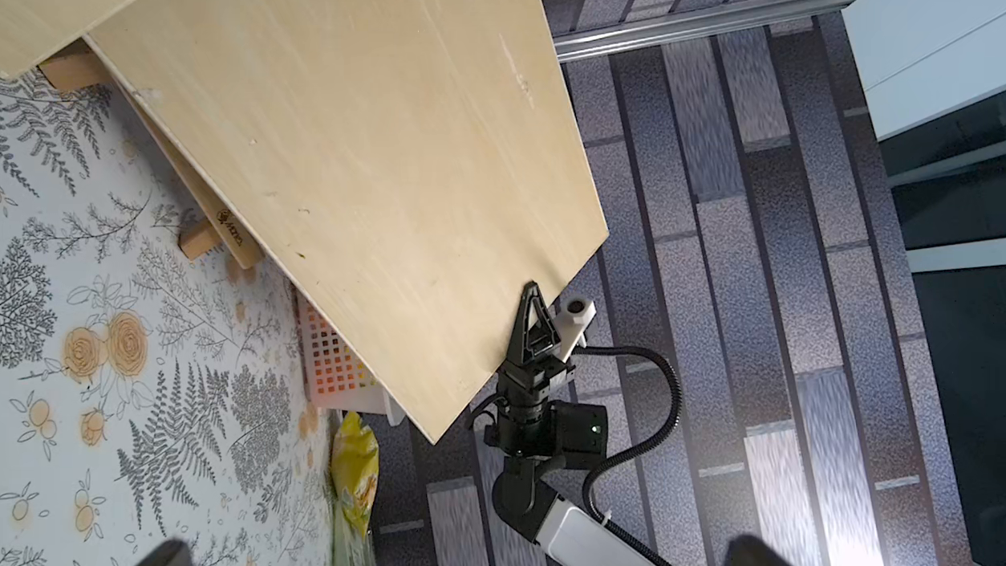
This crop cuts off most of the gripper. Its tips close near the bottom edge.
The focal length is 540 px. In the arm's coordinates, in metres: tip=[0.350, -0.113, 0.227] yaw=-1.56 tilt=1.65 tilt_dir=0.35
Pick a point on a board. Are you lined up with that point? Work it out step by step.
Board: pixel (341, 63)
Spot straight below the gripper: left of the picture
Error right in the picture ≈ -0.151 m (measured parallel to the ground, though from here the point appears right of the landing spot)
Error up in the picture ≈ 0.290 m
Picture right, in the arm's axes = (cos(yaw), sin(yaw)) = (cos(-1.56), sin(-1.56)) = (0.011, -1.000)
Picture up, in the arm's axes = (-sin(yaw), cos(yaw)) = (1.000, 0.011)
Move = error right × picture right + error up × picture up = -0.151 × (0.011, -1.000) + 0.290 × (1.000, 0.011) = (0.288, 0.154) m
New position = tip + move = (0.350, -0.113) + (0.288, 0.154) = (0.638, 0.041) m
Length of the move = √(0.288² + 0.154²) = 0.327 m
Lined up (within 0.02 m)? 0.327 ≥ 0.02, so no
